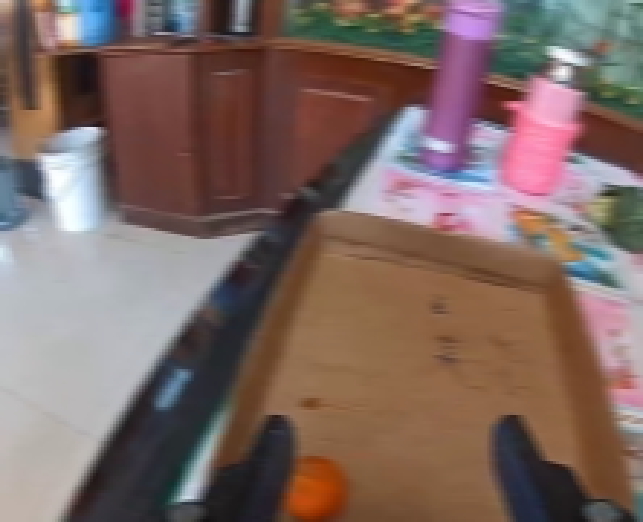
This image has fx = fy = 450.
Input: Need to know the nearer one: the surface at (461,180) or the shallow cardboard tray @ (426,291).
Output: the shallow cardboard tray @ (426,291)
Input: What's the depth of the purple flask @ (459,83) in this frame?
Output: approx. 0.478 m
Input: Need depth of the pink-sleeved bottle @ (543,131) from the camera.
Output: approx. 0.465 m
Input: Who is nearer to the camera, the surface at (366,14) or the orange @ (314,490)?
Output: the orange @ (314,490)
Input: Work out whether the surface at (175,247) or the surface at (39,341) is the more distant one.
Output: the surface at (175,247)
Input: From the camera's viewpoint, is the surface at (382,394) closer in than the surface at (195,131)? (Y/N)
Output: Y
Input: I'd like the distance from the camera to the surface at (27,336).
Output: approx. 1.251 m
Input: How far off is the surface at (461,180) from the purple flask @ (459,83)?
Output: approx. 0.121 m
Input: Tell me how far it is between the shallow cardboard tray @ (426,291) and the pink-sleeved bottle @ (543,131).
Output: approx. 0.278 m
